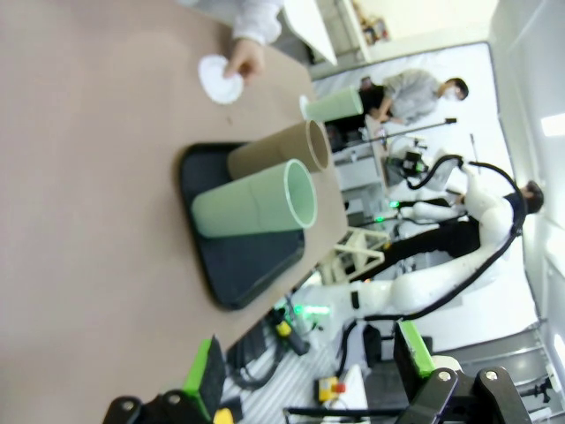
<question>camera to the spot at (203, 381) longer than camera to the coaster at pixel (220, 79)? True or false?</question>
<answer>False.</answer>
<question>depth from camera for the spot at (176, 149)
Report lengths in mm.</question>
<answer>I'd estimate 437 mm.</answer>
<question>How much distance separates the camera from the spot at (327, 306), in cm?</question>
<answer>Close to 96.8 cm.</answer>
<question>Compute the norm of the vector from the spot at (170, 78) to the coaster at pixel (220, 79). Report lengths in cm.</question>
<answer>About 13.9 cm apart.</answer>
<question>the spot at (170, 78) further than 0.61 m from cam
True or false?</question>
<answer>False.</answer>
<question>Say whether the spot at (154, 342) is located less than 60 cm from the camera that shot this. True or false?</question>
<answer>True.</answer>
